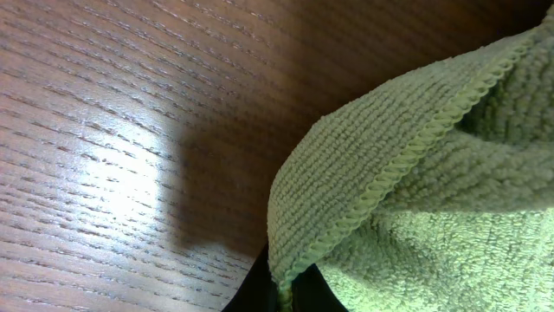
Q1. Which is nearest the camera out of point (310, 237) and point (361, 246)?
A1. point (310, 237)

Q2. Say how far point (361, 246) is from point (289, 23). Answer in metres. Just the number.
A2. 0.069

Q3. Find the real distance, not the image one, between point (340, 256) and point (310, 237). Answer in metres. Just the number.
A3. 0.027

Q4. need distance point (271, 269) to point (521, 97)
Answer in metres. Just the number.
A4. 0.072

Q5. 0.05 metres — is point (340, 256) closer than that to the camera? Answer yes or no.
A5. No.

